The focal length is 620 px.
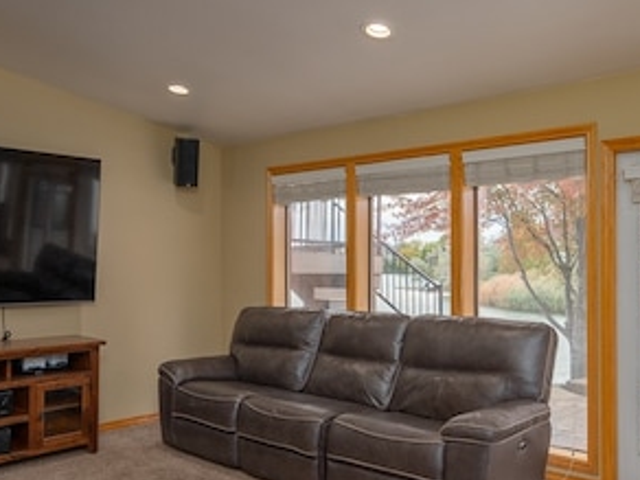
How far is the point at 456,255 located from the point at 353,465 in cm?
164

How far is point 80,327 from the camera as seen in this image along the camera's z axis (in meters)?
4.96

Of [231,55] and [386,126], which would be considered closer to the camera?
[231,55]

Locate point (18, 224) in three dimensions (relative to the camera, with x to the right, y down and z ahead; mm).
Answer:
(-2006, -92, 4488)

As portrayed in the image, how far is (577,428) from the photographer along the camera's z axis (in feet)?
11.8

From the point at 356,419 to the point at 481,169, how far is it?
1.84 metres

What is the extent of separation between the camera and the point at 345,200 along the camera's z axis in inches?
195

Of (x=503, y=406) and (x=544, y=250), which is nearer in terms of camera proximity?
(x=503, y=406)

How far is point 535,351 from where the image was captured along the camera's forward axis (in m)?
3.27

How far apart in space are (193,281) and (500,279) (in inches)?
113

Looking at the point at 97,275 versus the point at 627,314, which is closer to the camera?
the point at 627,314

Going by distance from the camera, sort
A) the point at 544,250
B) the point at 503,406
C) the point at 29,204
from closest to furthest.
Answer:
1. the point at 503,406
2. the point at 544,250
3. the point at 29,204

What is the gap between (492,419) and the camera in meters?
2.83

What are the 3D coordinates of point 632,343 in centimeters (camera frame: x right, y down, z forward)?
(177, 58, 331)

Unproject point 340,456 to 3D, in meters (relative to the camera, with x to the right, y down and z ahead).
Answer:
(0.12, 1.15, 3.25)

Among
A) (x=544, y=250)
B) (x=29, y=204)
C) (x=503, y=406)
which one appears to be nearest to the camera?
(x=503, y=406)

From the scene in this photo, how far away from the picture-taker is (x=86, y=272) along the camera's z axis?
4.82 meters

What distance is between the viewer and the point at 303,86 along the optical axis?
4.24 metres

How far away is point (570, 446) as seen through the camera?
363cm

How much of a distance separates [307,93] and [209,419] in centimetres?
226

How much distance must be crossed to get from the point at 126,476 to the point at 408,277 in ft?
7.57

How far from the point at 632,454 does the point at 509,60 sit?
7.63 ft

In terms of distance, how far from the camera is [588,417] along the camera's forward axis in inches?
136
